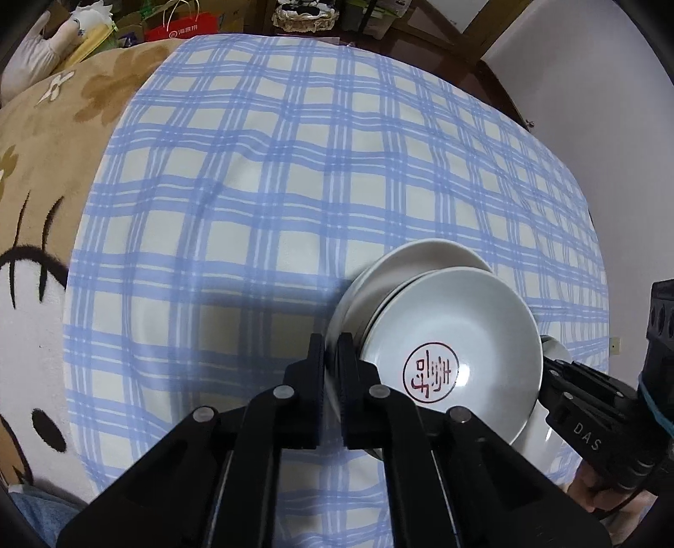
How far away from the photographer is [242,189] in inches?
6.82

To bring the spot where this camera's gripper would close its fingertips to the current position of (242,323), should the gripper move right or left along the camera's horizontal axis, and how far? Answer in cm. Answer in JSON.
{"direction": "left", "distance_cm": 5.7}

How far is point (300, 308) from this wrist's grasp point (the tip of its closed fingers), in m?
0.044

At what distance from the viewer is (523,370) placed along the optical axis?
12.4 centimetres

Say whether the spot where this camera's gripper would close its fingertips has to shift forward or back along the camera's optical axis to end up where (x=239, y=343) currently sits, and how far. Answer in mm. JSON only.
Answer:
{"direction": "forward", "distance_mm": 20}

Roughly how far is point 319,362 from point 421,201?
0.169 metres

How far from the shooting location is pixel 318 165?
19.6cm

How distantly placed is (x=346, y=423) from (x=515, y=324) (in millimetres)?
126

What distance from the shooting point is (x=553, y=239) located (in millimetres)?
267

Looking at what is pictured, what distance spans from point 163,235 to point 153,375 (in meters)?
0.092

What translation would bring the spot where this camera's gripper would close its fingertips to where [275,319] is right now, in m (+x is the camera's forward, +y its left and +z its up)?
(0.030, 0.037, 0.007)

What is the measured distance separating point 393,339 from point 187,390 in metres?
0.132

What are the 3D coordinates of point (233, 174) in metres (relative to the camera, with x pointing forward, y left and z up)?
(0.172, 0.075, 0.074)

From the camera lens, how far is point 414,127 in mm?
228

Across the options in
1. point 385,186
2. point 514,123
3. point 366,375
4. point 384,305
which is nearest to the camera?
point 366,375

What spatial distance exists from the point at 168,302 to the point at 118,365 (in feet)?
0.212

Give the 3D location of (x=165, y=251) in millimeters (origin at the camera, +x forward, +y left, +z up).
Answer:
(143, 109, 15)

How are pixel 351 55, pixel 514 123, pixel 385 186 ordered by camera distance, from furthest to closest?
pixel 514 123 > pixel 351 55 > pixel 385 186

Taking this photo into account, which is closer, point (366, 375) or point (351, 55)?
point (366, 375)

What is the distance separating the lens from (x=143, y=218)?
143 mm

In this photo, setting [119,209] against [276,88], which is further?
[276,88]

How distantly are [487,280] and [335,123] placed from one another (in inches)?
7.36

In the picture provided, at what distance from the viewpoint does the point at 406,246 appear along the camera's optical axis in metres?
0.135

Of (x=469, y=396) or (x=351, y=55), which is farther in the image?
(x=351, y=55)

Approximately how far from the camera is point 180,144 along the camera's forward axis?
0.529 feet

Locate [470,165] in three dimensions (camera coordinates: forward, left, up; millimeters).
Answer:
(239, -151, 120)

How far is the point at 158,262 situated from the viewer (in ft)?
0.462
